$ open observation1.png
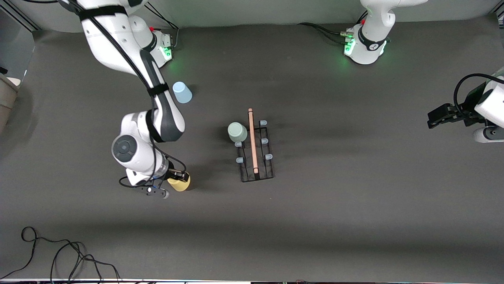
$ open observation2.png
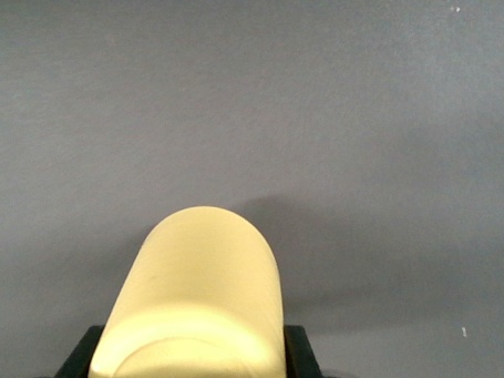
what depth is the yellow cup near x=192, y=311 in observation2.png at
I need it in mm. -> 111
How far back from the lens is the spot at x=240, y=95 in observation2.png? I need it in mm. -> 233
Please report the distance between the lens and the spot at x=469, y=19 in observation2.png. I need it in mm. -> 229
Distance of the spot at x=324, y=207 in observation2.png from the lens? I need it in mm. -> 242
